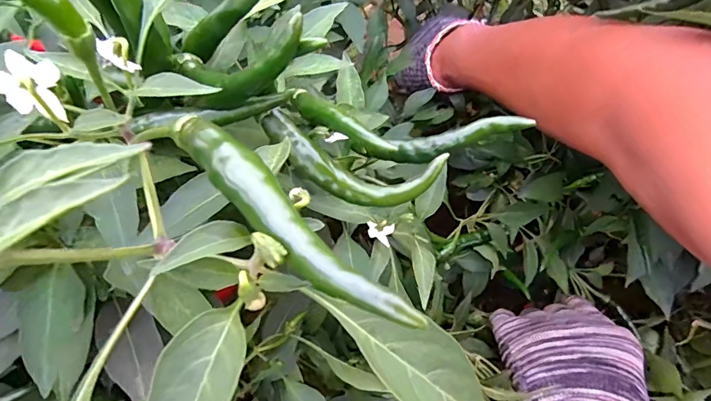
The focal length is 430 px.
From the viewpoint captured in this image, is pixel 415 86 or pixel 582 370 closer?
pixel 582 370

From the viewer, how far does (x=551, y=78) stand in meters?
0.26

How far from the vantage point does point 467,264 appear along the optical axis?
0.32 meters

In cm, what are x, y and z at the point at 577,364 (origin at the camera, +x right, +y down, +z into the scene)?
(13.9, 10.2, 26.8)

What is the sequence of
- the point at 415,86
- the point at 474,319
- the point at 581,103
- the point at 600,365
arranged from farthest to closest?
the point at 415,86 → the point at 474,319 → the point at 600,365 → the point at 581,103

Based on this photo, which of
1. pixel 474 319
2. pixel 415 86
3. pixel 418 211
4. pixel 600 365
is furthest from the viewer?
pixel 415 86

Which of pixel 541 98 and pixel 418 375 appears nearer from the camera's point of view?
pixel 418 375

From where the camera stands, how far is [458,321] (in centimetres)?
32.1

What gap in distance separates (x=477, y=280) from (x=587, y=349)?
8.2 centimetres

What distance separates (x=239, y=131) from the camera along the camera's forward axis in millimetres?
159

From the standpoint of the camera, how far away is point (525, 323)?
0.976 feet

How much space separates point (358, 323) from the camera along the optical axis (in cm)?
8.2

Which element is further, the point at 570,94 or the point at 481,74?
the point at 481,74

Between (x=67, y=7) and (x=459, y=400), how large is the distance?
0.368 ft

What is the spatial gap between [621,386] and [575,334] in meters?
0.04

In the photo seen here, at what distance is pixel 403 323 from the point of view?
0.09 metres

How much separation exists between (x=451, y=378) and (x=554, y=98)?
21.8 centimetres

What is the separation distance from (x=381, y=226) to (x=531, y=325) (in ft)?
0.59

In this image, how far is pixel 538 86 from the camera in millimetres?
267

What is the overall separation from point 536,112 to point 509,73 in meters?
0.04

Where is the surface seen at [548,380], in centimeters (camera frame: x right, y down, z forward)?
(12.2, 11.4, 27.2)

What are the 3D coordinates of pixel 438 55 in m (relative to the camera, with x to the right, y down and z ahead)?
(0.075, -0.130, 0.387)

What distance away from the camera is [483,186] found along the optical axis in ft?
1.30
